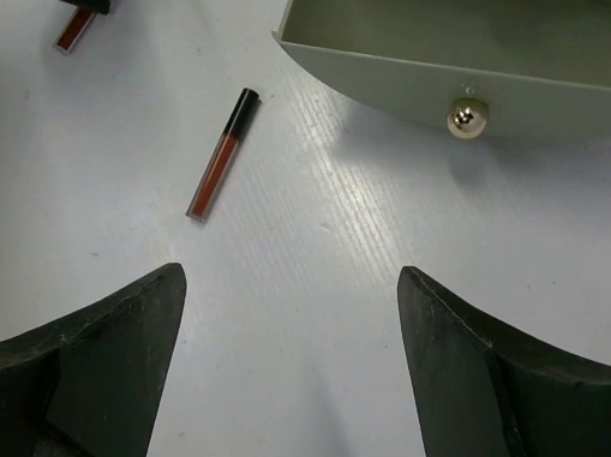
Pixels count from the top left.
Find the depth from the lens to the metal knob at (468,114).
25.0 centimetres.

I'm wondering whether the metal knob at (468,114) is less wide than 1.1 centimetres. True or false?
False.

